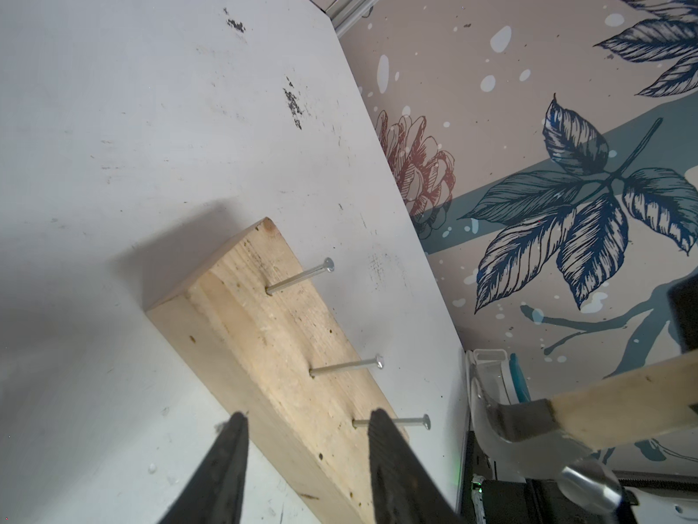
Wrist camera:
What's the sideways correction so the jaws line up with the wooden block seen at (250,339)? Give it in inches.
1 in to the left
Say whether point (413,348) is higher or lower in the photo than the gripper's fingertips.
higher
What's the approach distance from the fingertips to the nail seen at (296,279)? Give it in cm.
~7 cm
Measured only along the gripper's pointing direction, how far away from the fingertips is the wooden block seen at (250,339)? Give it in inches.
~2 in
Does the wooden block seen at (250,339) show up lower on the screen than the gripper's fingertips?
no
